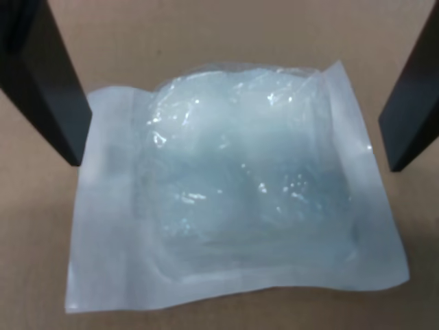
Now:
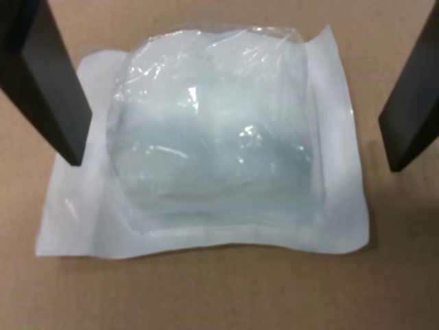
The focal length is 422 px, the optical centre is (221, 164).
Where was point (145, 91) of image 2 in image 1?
[176, 135]
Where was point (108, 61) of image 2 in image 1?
[118, 98]
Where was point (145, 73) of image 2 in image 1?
[174, 117]
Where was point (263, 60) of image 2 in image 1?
[290, 100]
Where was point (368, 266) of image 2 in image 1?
[403, 301]
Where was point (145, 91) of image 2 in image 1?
[176, 136]
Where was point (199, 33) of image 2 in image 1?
[224, 75]
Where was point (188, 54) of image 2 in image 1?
[216, 96]
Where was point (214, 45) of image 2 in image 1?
[240, 86]
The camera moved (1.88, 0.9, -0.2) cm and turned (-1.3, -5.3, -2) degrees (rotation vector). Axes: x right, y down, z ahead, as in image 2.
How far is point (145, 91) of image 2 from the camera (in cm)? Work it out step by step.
In image 1: (176, 135)
Lens distortion: small
Corrected for the turn = (176, 135) rotated by (1.3, 5.3, 2) degrees = (216, 125)
Shift in x = 216 − 145 = 71 px
Pixels from centre = 216 − 221 = -5 px
Depth = (focal length × move right − pixels from centre × move ahead) / shift = (422 × 1.88 − (-5) × (-0.2)) / 71 = (793.36 − 1) / 71 = 792.36 / 71 = 11.2 cm
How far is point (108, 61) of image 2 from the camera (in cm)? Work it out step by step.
In image 1: (118, 98)
Lens distortion: small
Corrected for the turn = (118, 98) rotated by (1.3, 5.3, 2) degrees = (161, 87)
Shift in x = 161 − 108 = 53 px
Pixels from centre = 161 − 221 = -60 px
Depth = (focal length × move right − pixels from centre × move ahead) / shift = (422 × 1.88 − (-60) × (-0.2)) / 53 = (793.36 − 12) / 53 = 781.36 / 53 = 14.7 cm
